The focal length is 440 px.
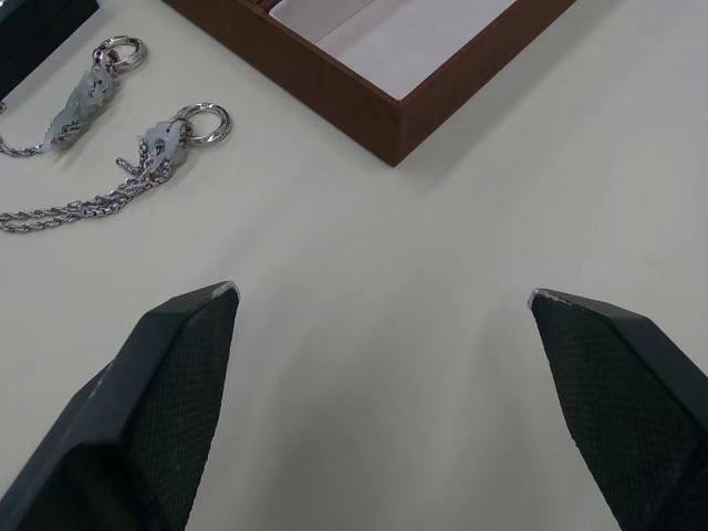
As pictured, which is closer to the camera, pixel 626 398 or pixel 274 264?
pixel 626 398

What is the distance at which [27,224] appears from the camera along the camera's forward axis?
143 millimetres

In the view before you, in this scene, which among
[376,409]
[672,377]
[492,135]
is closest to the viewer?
[672,377]

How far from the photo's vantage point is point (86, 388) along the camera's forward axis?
2.42 inches

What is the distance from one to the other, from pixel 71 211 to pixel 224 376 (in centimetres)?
9.7

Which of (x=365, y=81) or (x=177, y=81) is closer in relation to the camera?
(x=365, y=81)

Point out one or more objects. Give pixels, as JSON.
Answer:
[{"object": "chains", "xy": [113, 199]}]

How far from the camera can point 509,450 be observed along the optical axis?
0.331ft

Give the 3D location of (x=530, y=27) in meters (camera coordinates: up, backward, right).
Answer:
(0.092, -0.165, 0.069)

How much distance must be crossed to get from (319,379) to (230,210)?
0.07 m

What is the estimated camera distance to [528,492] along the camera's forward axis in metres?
0.09

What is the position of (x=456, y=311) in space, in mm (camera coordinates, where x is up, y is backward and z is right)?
(-14, -126, 30)

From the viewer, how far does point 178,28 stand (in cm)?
18.2

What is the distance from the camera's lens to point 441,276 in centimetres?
13.2

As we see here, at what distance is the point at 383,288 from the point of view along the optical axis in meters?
0.13

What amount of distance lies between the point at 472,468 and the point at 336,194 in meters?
0.09

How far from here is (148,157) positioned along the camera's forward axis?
15.1 cm
